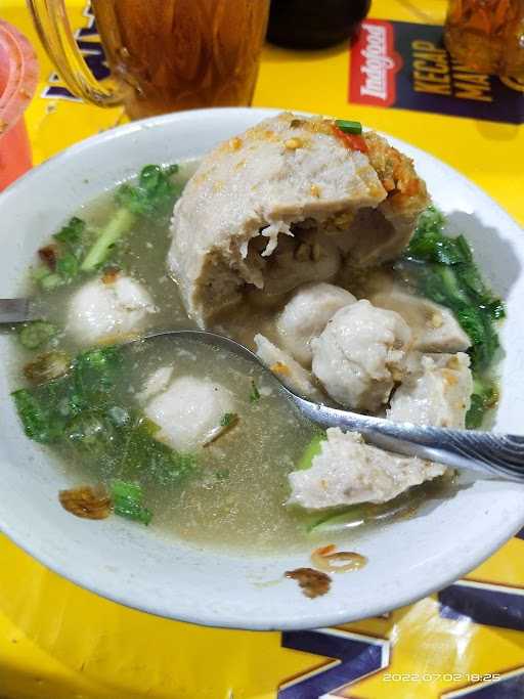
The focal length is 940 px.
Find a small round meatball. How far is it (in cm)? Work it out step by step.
Pixel: (361, 355)
Endpoints: (344, 405), (377, 308)
Apparent span = √((377 − 344)² + (405 − 308)²) = 102 px
Actual span ≈ 3.1 cm
Depth = focal length × actual span / apparent span = 940 × 3.1 / 102 = 28.6 cm
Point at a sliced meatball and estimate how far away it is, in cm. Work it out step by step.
Pixel: (289, 208)
Endpoints: (168, 259), (411, 165)
Apparent span = √((411 − 168)² + (259 − 165)²) = 261 px
Actual span ≈ 8.1 cm
Depth = focal length × actual span / apparent span = 940 × 8.1 / 261 = 29.2 cm
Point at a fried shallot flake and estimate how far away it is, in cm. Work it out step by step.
Pixel: (86, 501)
Endpoints: (58, 496), (111, 506)
Apparent span = √((111 − 58)² + (506 − 496)²) = 54 px
Actual span ≈ 1.5 cm
Depth = focal length × actual span / apparent span = 940 × 1.5 / 54 = 26.1 cm
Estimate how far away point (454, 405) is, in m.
0.276
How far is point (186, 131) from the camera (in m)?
0.354
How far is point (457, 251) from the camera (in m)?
0.328
